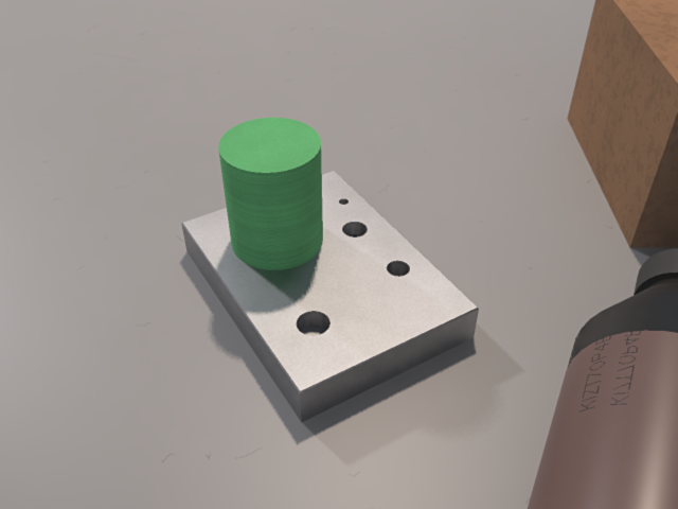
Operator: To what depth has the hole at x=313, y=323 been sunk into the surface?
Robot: approximately 0.3in
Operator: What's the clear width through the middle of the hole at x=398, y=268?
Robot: approximately 0.4in
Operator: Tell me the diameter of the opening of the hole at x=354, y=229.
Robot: approximately 0.4in
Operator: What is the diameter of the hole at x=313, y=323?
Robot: approximately 0.5in
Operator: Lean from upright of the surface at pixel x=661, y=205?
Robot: approximately 0 deg
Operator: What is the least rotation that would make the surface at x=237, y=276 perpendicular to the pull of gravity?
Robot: approximately 0 deg
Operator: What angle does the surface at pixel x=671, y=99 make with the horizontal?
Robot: approximately 90 deg
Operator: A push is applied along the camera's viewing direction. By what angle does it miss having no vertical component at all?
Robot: approximately 41 deg
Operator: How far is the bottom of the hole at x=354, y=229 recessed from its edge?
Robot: approximately 0.3in
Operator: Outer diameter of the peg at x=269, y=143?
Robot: approximately 1.4in
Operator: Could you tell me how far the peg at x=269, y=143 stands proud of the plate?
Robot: approximately 1.8in
